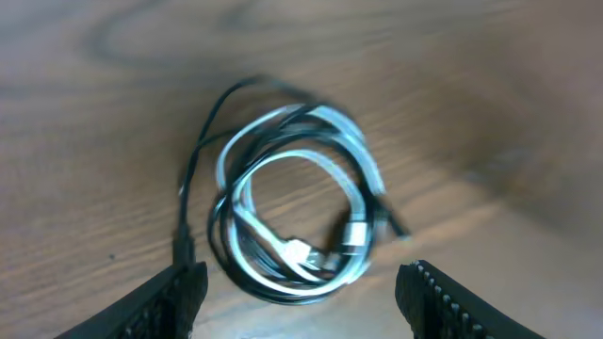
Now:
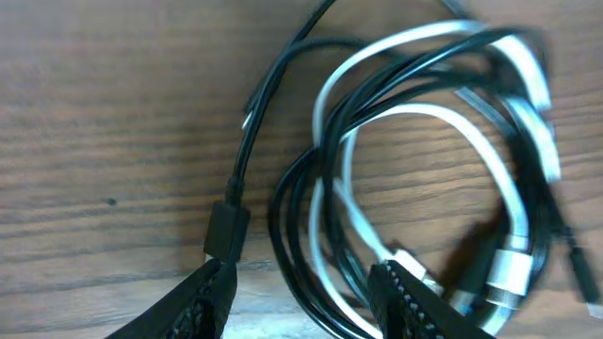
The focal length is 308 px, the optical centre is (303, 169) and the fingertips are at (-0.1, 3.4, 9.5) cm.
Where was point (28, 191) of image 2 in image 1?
[62, 264]
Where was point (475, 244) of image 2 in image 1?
[340, 224]
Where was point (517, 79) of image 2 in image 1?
[334, 127]
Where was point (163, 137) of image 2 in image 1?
[136, 212]
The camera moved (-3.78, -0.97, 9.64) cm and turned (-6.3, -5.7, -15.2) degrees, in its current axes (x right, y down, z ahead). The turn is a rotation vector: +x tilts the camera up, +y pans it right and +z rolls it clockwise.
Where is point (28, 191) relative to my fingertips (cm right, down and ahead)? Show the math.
Match in image 1: (62, 264)
Lens distortion: small
With the camera's turn undone = (62, 264) rotated by (6.3, 5.7, 15.2) degrees = (101, 167)
Disparity in x = 101 - 28 = 73 px
Pixels from centre = 101 - 303 = -202 px
Depth = (focal length · move right - pixels from centre · move ahead) / disparity = (308 · (-3.78) - (-202) · 9.64) / 73 = (-1164.24 - (-1947.28)) / 73 = 783.04 / 73 = 10.7 cm
Right of the camera ≈ -9.7 cm
Down from the camera ≈ 0.8 cm
From the fingertips = (right, down, depth) - fingertips = (-9.7, 0.8, 10.7) - (-0.1, 3.4, 9.5) = (-9.6, -2.6, 1.2) cm
If I closed now, would that point be between the fingertips? no
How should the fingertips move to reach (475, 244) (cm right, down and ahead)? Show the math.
Match in image 1: (340, 224)
Lens distortion: small
With the camera's turn undone = (340, 224) rotated by (6.3, 5.7, 15.2) degrees = (359, 202)
Disparity in x = 359 - 475 = -116 px
Pixels from centre = 359 - 303 = 56 px
Depth = (focal length · move right - pixels from centre · move ahead) / disparity = (308 · (-3.78) - 56 · 9.64) / (-116) = (-1164.24 - 539.84) / (-116) = -1704.08 / (-116) = 14.7 cm
Right of the camera = (x - centre x) · depth / focal length = (475 - 303) · 14.7 / 308 = 8.2 cm
Down from the camera = (y - centre y) · depth / focal length = (244 - 169) · 14.7 / 308 = 3.6 cm
From the fingertips = (right, down, depth) - fingertips = (8.2, 3.6, 14.7) - (-0.1, 3.4, 9.5) = (8.3, 0.2, 5.2) cm
If I closed now, would that point be between the fingertips? no
